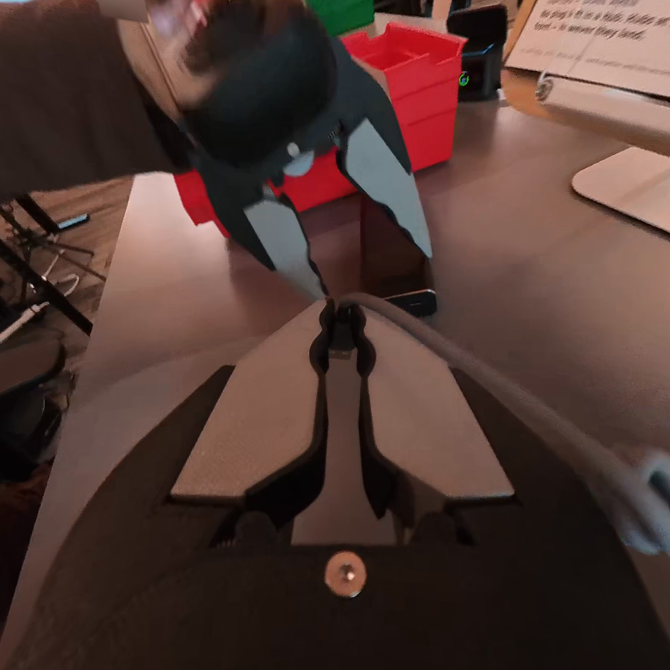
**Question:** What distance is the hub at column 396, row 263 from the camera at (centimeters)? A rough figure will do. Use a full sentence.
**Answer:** The hub at column 396, row 263 sits 26 cm from the camera.

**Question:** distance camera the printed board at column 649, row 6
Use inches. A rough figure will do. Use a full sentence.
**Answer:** In camera coordinates, the printed board at column 649, row 6 has a depth of 7 in.

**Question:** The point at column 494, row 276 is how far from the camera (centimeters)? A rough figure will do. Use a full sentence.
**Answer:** The point at column 494, row 276 is at a depth of 25 cm.

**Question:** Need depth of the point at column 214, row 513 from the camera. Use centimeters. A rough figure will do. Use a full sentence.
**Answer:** The point at column 214, row 513 lies at roughly 6 cm from the camera.

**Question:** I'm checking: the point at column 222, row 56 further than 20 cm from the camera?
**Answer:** no

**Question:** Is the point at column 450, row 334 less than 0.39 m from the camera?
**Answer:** yes

